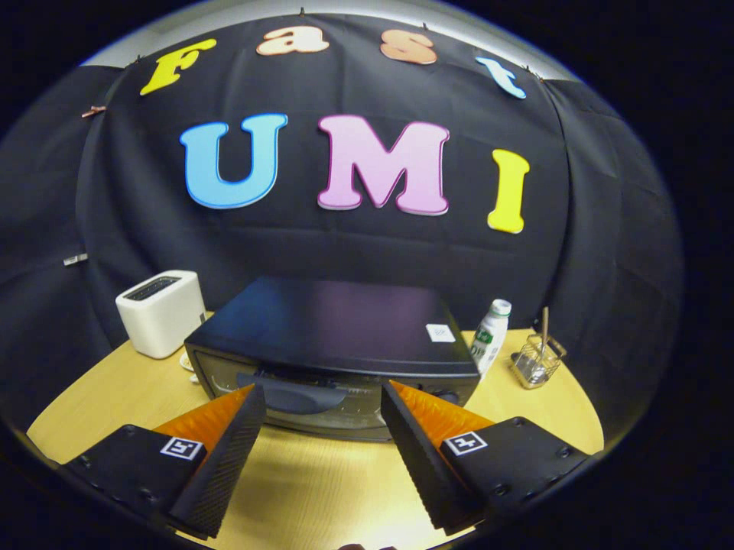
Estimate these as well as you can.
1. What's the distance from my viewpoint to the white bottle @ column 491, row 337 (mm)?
roughly 409 mm
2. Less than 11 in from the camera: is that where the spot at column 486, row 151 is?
no
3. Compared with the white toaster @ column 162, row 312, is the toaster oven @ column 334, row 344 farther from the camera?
no
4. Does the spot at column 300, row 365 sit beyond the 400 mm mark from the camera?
no
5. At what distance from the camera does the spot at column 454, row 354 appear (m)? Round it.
roughly 0.25 m
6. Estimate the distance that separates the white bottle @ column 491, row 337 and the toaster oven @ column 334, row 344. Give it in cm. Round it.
roughly 31 cm
